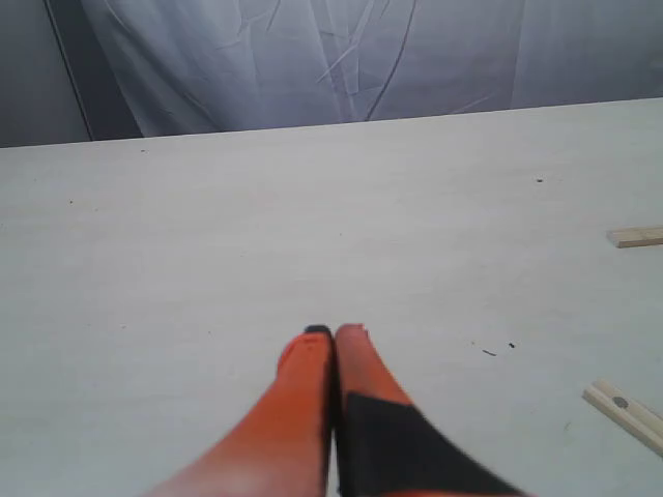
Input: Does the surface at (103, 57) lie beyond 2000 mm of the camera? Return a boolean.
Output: false
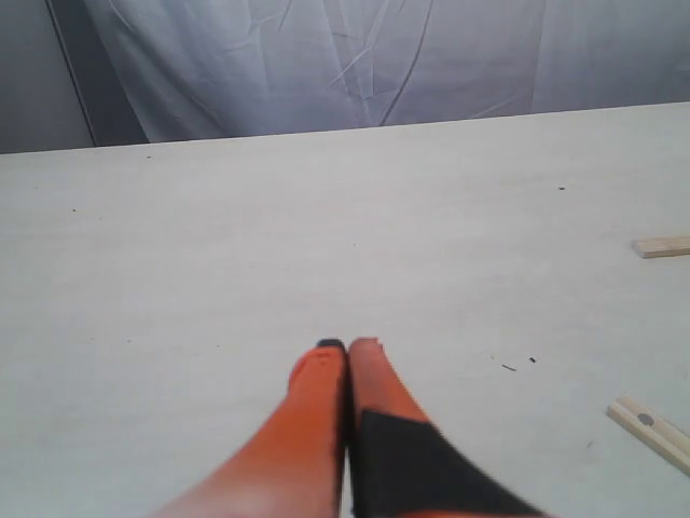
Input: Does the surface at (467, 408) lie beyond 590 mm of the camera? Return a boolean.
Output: false
